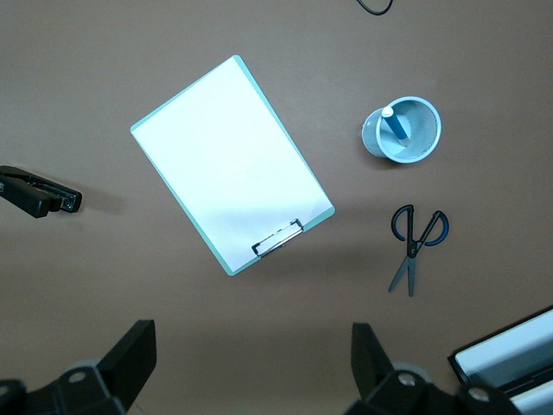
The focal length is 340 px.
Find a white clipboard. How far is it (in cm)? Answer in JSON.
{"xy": [218, 144], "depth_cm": 56.2}
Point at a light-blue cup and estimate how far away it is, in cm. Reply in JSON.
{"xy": [413, 118], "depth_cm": 51.4}
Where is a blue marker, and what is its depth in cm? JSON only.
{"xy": [389, 116], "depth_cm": 43.8}
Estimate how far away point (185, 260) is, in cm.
59.6
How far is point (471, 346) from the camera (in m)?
0.59
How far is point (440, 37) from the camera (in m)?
0.53
